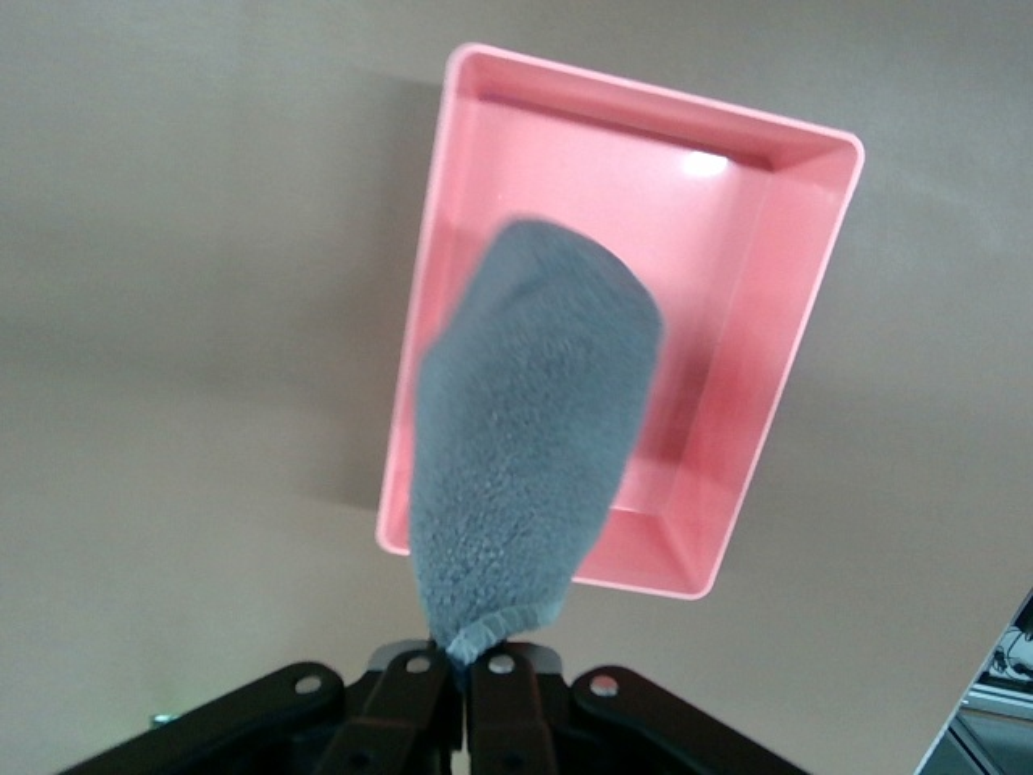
The grey cloth — how wide is it in reality? Round it. Write numbers in words.
Five centimetres

